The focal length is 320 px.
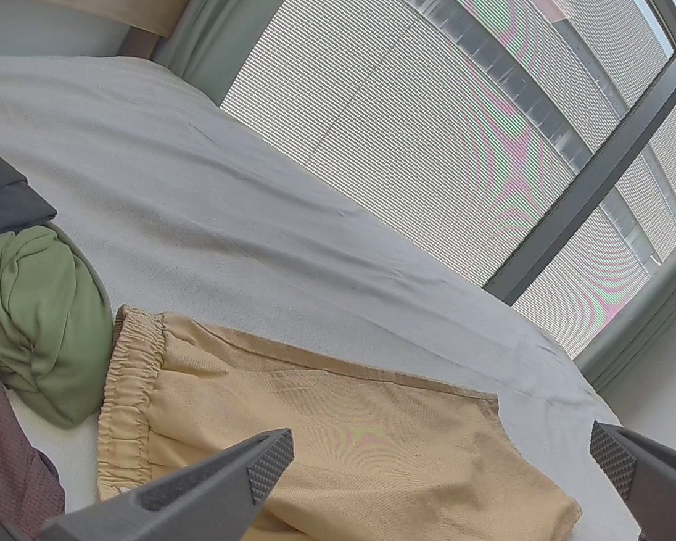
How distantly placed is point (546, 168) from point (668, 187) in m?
0.770

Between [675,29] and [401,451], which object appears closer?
[401,451]

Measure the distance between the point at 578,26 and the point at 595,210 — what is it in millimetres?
822

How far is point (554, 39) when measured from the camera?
0.900 meters

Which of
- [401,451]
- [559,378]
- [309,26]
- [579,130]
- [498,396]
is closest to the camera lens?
[401,451]

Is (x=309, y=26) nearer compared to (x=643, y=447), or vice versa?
(x=643, y=447)

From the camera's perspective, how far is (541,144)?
1100mm

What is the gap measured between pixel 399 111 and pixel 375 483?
1.146m

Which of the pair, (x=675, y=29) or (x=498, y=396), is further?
(x=675, y=29)

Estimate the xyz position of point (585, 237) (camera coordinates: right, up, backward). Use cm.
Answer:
(110.6, 16.0, -116.4)

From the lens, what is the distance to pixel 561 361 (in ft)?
3.323

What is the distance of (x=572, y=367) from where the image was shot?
1.051m

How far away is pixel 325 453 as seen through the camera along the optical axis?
0.234 m

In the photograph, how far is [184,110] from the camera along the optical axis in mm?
703

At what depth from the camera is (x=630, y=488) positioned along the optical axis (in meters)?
0.048

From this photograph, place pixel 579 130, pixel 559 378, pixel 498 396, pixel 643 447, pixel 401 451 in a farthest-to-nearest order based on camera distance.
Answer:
pixel 579 130
pixel 559 378
pixel 498 396
pixel 401 451
pixel 643 447

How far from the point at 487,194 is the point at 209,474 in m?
1.355

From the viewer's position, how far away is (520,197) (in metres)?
1.210

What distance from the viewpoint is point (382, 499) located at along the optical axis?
0.544 ft

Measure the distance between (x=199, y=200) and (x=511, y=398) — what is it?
604 mm

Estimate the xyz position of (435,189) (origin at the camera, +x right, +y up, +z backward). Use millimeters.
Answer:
(370, 322, -1198)

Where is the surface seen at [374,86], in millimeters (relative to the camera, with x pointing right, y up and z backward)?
(96, 640, -1028)

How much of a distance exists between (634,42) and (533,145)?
2.562 feet
